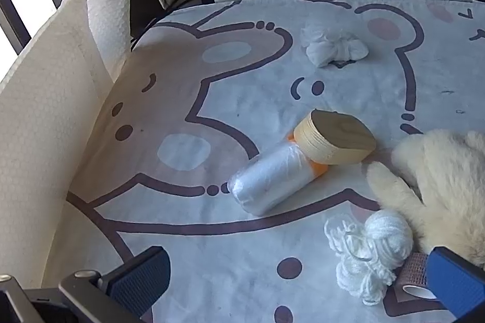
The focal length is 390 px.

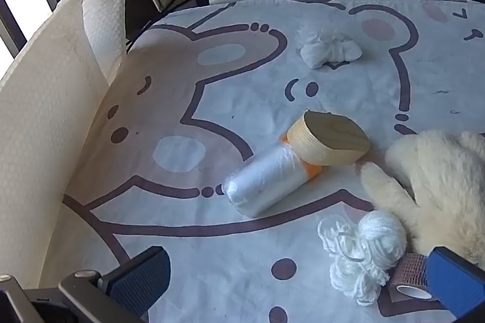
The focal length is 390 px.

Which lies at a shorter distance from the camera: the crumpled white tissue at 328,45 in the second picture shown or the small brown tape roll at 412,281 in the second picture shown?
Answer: The small brown tape roll, by the look of it.
